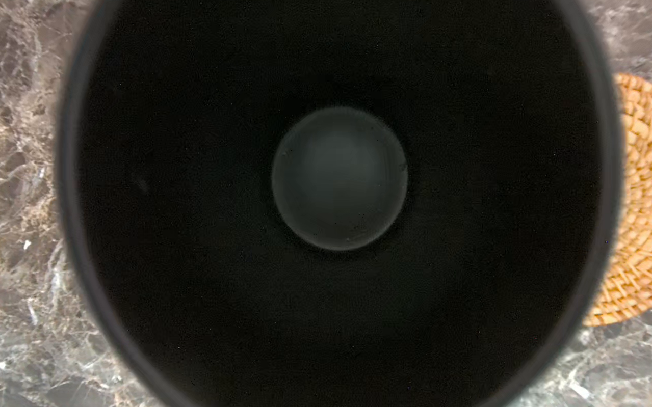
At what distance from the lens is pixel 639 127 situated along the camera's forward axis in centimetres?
14.9

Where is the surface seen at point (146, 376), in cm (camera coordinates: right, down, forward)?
(-3.0, 2.7, 5.6)

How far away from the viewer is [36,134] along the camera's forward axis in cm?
16.9

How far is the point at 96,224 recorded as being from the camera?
6.0 cm

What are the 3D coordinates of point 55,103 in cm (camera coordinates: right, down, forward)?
(-12.6, -4.3, 16.7)

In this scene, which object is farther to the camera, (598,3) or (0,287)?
(0,287)

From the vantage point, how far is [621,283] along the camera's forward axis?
0.152 meters

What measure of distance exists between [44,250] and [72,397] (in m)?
0.072

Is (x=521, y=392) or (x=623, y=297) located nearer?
(x=521, y=392)

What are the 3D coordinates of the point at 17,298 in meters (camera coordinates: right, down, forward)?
(-0.154, 0.045, 0.174)

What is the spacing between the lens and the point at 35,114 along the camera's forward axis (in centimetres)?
16.8

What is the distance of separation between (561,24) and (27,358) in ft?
0.805

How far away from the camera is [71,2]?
0.540 ft

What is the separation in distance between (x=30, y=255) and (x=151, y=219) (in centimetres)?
14.5

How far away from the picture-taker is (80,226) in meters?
0.056

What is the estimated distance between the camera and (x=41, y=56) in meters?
0.167

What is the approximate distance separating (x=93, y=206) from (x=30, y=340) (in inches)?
6.74

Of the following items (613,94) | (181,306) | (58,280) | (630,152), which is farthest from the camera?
(58,280)

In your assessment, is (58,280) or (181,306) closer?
(181,306)

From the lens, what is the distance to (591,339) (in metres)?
0.159

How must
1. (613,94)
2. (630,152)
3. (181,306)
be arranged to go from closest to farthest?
(613,94) → (181,306) → (630,152)

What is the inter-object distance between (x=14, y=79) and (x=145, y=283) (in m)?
0.163

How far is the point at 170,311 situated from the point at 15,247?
0.519 ft
